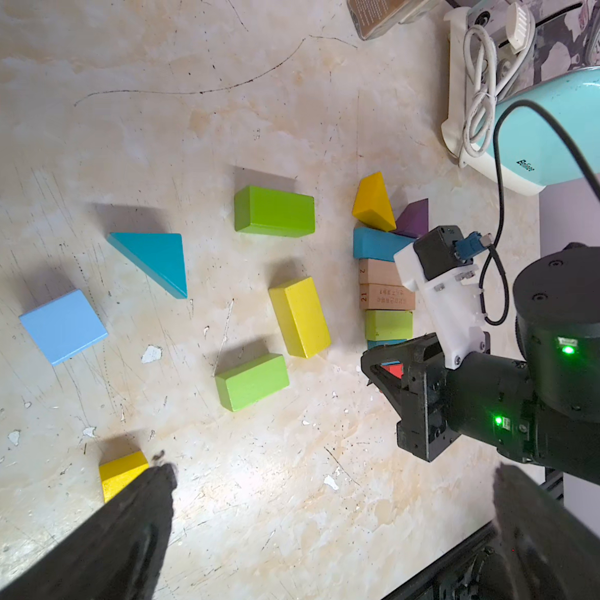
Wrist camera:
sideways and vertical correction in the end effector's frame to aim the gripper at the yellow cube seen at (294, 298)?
Left 0.026 meters; down 0.041 meters.
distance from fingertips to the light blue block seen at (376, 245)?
Around 0.287 meters.
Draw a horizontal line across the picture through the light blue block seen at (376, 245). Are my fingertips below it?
Yes.
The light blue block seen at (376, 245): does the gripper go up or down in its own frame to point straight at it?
Down.
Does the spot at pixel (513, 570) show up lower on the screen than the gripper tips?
Yes.
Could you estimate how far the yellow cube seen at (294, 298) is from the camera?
Around 0.279 meters.
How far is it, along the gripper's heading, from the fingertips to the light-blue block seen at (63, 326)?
Around 0.097 meters.
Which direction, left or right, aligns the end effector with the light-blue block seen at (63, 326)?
Left.
